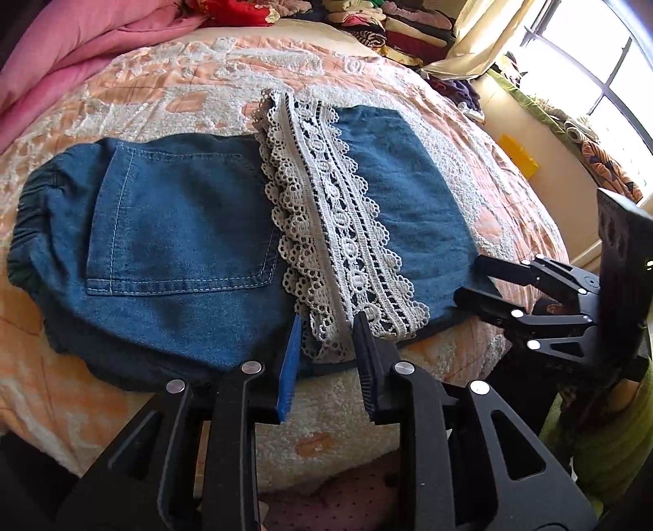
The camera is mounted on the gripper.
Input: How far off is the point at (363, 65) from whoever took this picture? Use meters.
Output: About 0.462 m.
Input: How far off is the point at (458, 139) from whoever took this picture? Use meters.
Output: About 0.345 m.
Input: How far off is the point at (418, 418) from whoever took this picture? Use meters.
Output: About 0.052 m.
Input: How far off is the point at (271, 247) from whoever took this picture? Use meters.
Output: About 0.138 m.
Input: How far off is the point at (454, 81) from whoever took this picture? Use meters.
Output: About 1.171 m.
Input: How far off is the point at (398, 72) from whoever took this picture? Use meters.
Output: About 0.557 m.
